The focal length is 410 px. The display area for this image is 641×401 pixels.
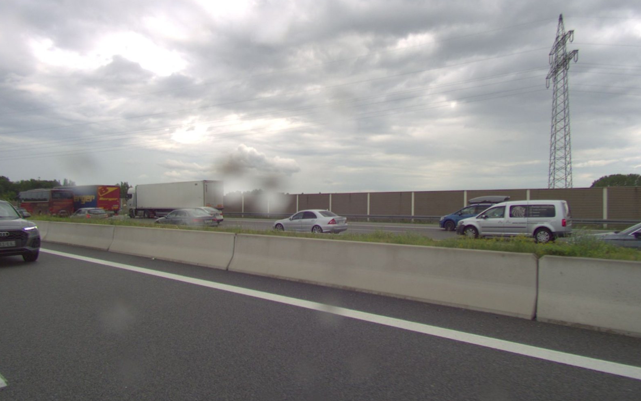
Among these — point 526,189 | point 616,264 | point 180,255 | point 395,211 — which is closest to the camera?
point 616,264

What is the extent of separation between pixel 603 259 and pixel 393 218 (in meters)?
34.1

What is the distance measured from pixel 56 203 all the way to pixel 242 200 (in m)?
21.8

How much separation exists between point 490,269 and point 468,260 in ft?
1.00

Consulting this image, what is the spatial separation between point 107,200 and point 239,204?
55.4ft

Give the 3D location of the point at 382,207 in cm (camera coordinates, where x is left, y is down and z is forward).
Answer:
(-626, 67, 4172)

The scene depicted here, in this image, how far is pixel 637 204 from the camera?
29.3 meters

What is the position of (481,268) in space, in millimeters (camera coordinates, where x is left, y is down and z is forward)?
(-2180, 901, 5627)

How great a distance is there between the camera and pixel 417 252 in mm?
6284

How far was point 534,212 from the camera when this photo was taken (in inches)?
705

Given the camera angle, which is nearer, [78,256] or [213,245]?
[213,245]

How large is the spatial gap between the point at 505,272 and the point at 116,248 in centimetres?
1096

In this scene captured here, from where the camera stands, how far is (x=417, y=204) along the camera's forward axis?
39.3 meters

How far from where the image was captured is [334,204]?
45355 millimetres

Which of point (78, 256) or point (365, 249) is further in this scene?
point (78, 256)

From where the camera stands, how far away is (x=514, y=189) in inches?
1348

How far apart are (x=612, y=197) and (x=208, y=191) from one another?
33.3m

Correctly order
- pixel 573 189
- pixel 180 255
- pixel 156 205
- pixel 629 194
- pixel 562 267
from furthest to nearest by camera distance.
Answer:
1. pixel 156 205
2. pixel 573 189
3. pixel 629 194
4. pixel 180 255
5. pixel 562 267

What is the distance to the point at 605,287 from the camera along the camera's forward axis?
481cm

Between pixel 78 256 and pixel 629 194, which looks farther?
pixel 629 194

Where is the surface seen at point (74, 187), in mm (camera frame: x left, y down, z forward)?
(30146, -1611, 48129)

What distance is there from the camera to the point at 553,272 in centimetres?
514

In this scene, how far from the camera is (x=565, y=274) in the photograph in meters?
5.06
